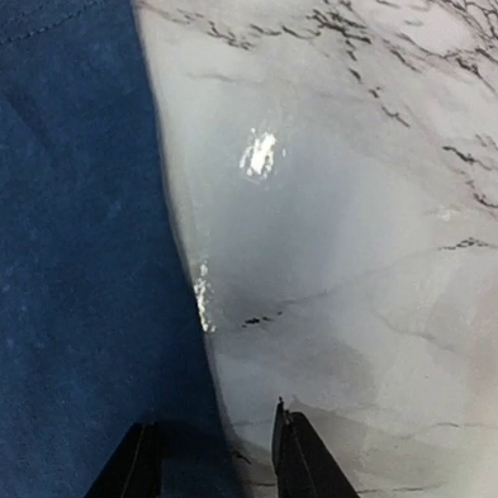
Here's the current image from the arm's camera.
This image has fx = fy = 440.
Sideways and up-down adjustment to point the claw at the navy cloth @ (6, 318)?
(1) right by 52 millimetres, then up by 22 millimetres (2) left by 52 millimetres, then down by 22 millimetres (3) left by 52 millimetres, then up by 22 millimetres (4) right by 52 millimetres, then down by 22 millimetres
(3) left by 52 millimetres, then up by 22 millimetres
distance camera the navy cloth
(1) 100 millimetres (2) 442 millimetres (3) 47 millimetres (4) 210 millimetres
(1) 100 millimetres
